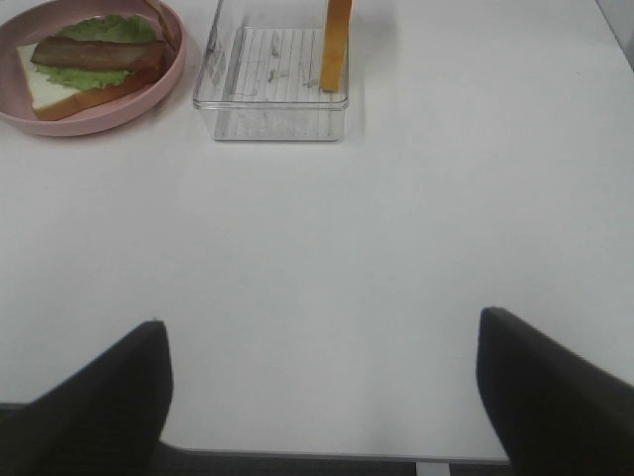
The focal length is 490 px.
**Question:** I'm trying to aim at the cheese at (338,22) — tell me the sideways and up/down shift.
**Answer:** Right 0.025 m and up 0.079 m.

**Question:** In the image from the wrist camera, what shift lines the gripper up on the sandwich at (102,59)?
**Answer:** Left 0.190 m and up 0.047 m.

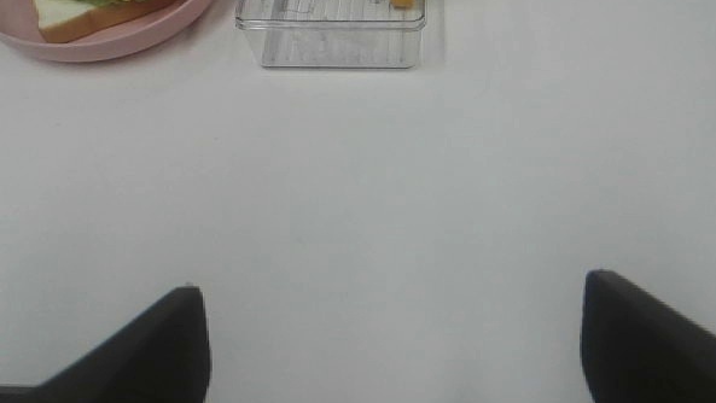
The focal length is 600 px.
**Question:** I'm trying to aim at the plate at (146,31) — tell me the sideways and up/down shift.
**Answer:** Left 0.167 m and up 0.005 m.

